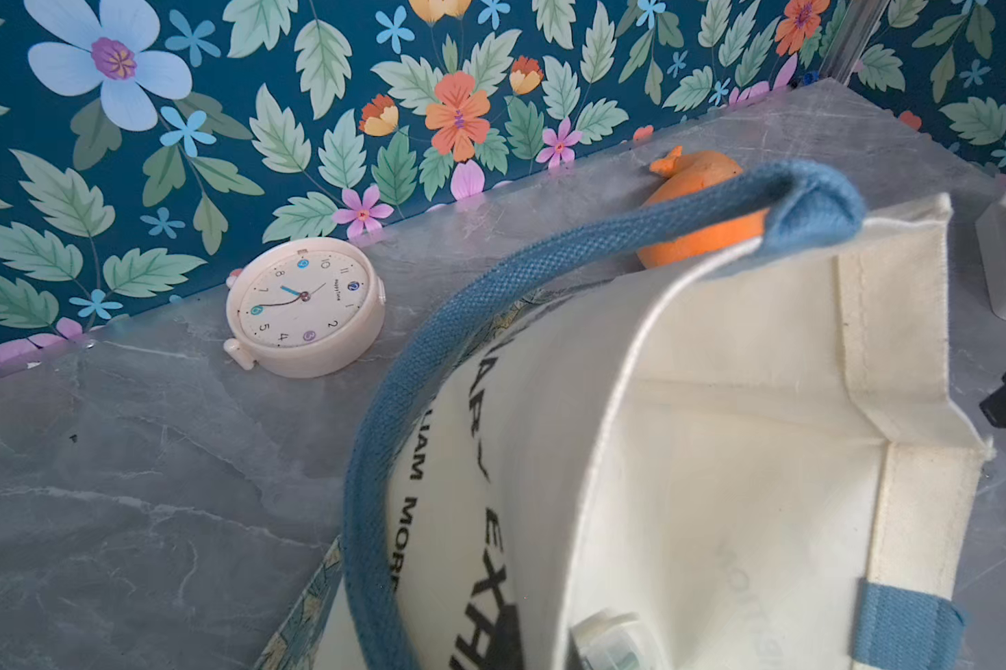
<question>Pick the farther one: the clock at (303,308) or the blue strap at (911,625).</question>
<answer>the clock</answer>
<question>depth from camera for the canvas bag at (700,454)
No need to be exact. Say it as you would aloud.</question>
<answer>ten inches</answer>
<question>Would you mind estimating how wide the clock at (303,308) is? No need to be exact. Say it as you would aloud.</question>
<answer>five inches</answer>
